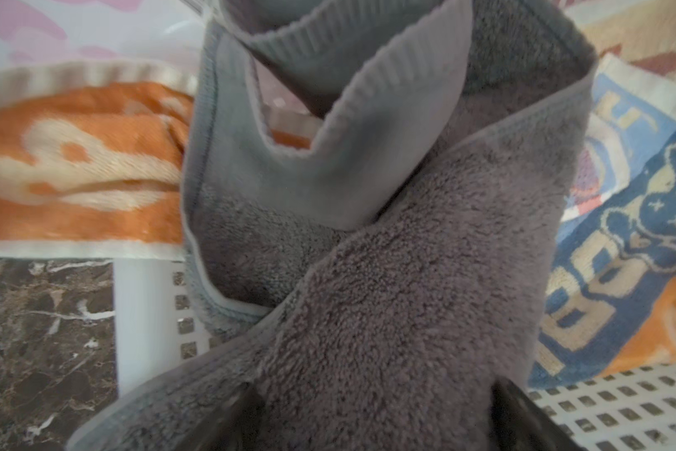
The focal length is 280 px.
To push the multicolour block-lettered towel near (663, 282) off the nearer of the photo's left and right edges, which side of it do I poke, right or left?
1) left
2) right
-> 1)
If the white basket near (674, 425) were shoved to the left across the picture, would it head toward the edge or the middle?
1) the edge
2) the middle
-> 2)
